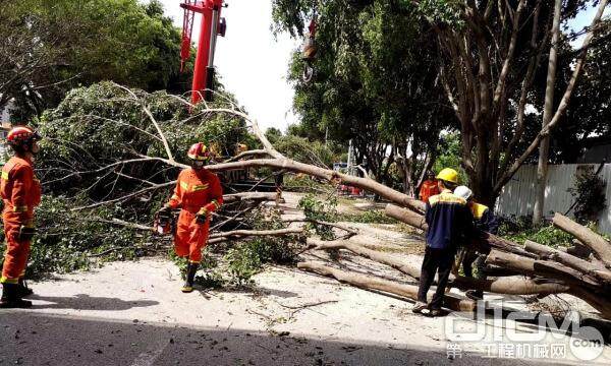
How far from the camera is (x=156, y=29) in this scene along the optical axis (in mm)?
21203

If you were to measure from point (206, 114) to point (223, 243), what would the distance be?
2582 mm

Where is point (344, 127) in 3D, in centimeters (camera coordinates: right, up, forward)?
(168, 238, 1870)

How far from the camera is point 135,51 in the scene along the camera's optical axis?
19.5 m

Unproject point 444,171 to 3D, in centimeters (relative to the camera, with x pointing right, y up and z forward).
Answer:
(157, 13, 492)

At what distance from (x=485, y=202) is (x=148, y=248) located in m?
7.48

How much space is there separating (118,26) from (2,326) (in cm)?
1740

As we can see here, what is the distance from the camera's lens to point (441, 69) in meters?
11.8

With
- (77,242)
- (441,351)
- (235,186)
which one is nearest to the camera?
(441,351)

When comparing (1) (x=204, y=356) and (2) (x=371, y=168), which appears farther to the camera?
(2) (x=371, y=168)

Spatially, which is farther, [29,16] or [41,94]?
[41,94]

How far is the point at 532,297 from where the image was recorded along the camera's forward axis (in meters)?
4.75

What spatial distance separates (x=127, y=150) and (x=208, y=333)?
4530 mm

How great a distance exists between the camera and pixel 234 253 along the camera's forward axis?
630 centimetres

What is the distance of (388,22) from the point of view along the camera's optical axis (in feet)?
32.7

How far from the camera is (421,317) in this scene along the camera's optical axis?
4.73 metres

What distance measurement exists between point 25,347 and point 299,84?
48.2ft

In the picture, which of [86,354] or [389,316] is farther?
[389,316]

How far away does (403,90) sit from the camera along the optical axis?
1242cm

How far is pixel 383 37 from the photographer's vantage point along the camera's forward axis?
1013 centimetres

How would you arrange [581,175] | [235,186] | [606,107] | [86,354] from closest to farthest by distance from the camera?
[86,354]
[235,186]
[581,175]
[606,107]

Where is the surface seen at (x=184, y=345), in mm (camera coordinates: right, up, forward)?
(-984, -1325, 3561)

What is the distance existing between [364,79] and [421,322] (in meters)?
8.33
